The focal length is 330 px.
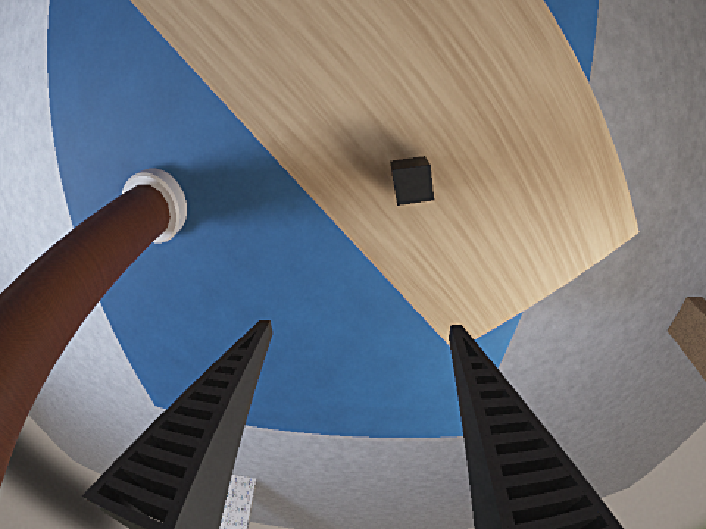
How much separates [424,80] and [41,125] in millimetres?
1567

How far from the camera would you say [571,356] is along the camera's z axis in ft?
4.467

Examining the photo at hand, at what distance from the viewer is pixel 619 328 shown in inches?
49.64

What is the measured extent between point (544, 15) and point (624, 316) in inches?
62.82

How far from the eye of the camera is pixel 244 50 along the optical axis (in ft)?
0.866

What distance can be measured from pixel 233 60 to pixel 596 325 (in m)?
1.676

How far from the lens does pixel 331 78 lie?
27.8 centimetres

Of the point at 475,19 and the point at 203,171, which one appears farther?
the point at 203,171

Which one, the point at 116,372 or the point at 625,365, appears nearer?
the point at 625,365

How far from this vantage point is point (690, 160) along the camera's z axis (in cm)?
79.4

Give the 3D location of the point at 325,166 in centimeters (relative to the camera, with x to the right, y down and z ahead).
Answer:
(-2.8, -9.9, 32.5)

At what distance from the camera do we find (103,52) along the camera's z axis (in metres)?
0.253

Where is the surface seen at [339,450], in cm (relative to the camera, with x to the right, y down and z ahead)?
(-10.6, 117.1, 186.7)

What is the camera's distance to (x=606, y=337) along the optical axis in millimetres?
1292

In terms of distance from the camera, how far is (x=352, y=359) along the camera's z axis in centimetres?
46.9

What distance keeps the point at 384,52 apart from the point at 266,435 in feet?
6.827

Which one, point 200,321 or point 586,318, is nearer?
point 200,321

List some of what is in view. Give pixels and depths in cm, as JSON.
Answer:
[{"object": "cube", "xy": [412, 180], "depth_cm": 29.1}]
